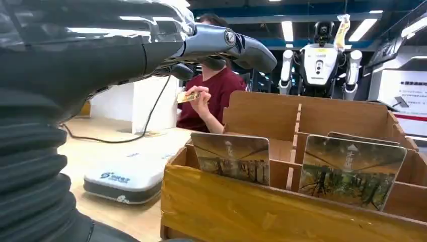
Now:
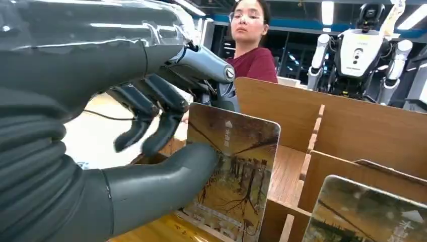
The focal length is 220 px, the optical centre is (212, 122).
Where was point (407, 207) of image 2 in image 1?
[349, 144]
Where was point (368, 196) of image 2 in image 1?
[330, 143]
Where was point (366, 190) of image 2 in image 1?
[328, 139]
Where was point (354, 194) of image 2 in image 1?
[323, 142]
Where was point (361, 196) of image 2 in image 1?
[326, 143]
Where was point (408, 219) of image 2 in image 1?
[350, 150]
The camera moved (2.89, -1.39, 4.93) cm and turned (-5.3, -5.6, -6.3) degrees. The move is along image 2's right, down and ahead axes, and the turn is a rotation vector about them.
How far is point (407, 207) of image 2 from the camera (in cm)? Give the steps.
In image 1: (349, 144)
Lens distortion: small
Without the rotation = (349, 144) rotated by (5.3, 5.6, 6.3) degrees = (377, 141)
Parallax in y = 141 - 207 = -66 px
Pixels from centre = 141 - 122 = 19 px
Depth = (focal length * move down - pixels from centre * move ahead) / parallax = (220 * (-1.39) - 19 * 4.93) / (-66) = (-305.8 - 93.67) / (-66) = -399.47 / (-66) = 6.1 cm
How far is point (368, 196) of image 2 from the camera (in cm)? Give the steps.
In image 1: (330, 143)
Lens distortion: small
Without the rotation = (330, 143) rotated by (5.3, 5.6, 6.3) degrees = (356, 138)
Parallax in y = 138 - 196 = -58 px
Pixels from centre = 138 - 122 = 16 px
Depth = (focal length * move down - pixels from centre * move ahead) / parallax = (220 * (-1.39) - 16 * 4.93) / (-58) = (-305.8 - 78.88) / (-58) = -384.68 / (-58) = 6.6 cm
